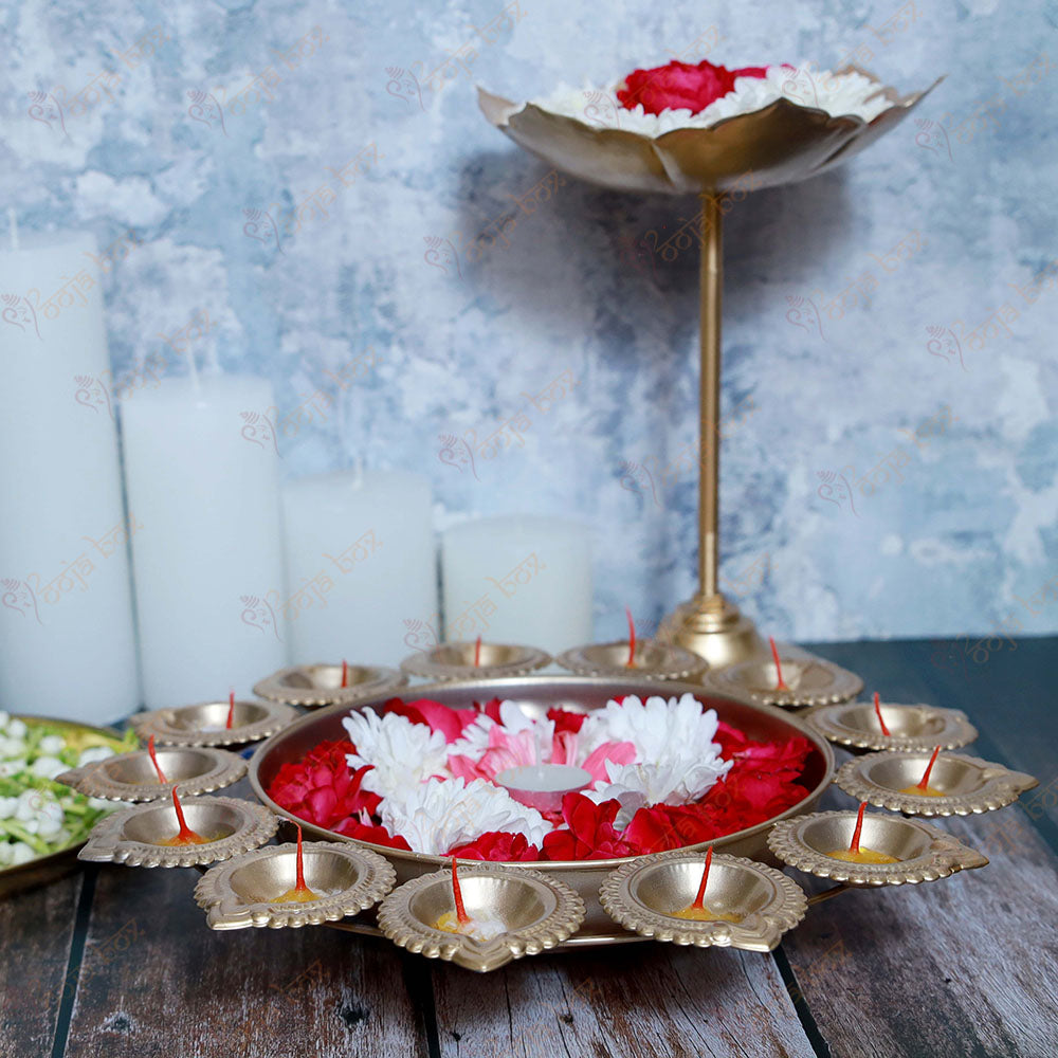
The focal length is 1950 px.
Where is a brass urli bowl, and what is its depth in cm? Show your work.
Pixel: (537, 706)
Edges: (250, 769), (834, 769)
Size in the image = 834 - 250 = 584 px
Physical size ≈ 23.6 cm
Depth = focal length · physical size / size in the image = 1950 · 23.6 / 584 = 78.8 cm
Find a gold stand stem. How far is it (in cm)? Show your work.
Pixel: (709, 602)
Edges: (709, 192), (713, 666)
Size in the image = √((713 - 709)² + (666 - 192)²) = 474 px
Physical size ≈ 25.2 cm
Depth = focal length · physical size / size in the image = 1950 · 25.2 / 474 = 103.7 cm
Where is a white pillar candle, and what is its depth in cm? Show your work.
Pixel: (204, 537)
Edges: (198, 379), (211, 696)
Size in the image = √((211 - 198)² + (696 - 379)²) = 317 px
Physical size ≈ 16.3 cm
Depth = focal length · physical size / size in the image = 1950 · 16.3 / 317 = 100.3 cm
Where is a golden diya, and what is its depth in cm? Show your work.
Pixel: (870, 849)
Edges: (768, 838), (986, 859)
Size in the image = √((986 - 768)² + (859 - 838)²) = 219 px
Physical size ≈ 7.5 cm
Depth = focal length · physical size / size in the image = 1950 · 7.5 / 219 = 66.8 cm
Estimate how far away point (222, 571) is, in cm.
100.0
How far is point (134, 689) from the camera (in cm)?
103.7
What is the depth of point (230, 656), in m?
1.009
